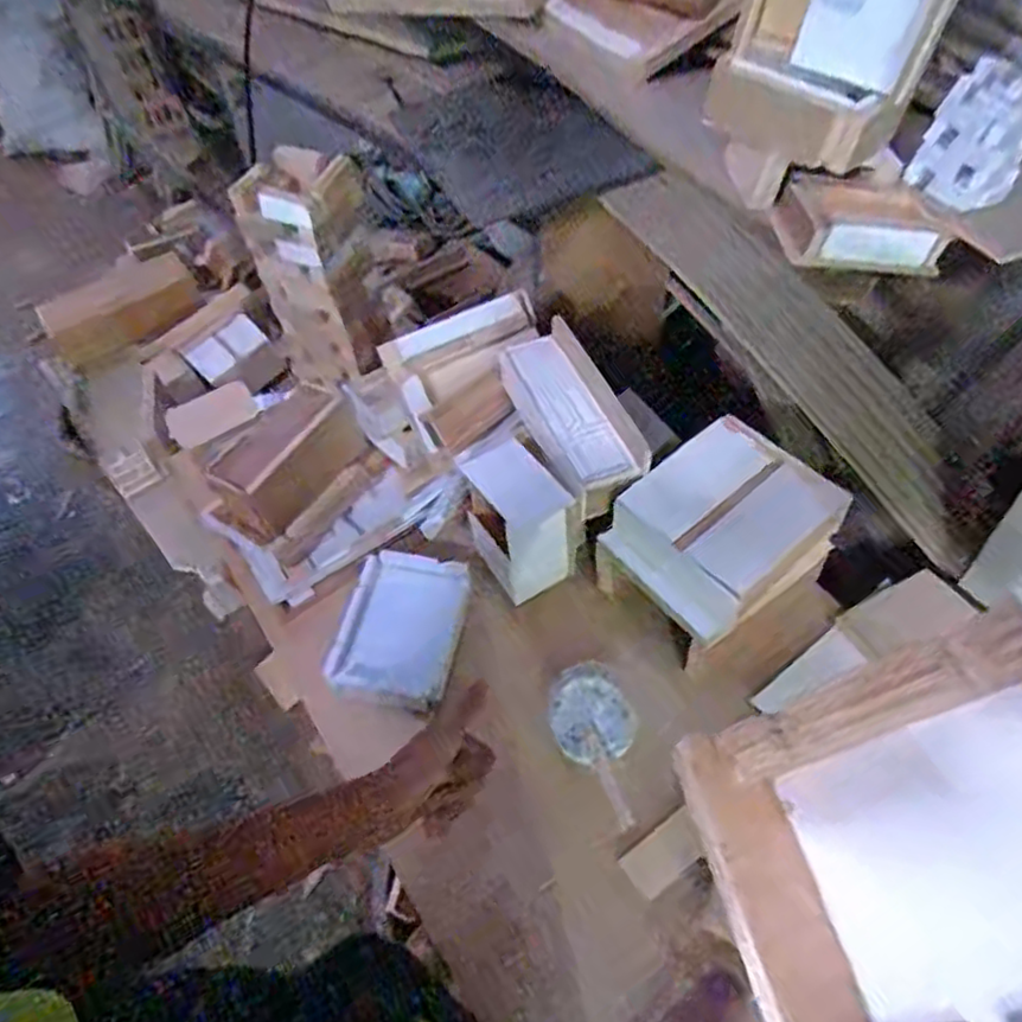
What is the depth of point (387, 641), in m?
0.80
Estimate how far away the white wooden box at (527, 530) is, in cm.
82.9
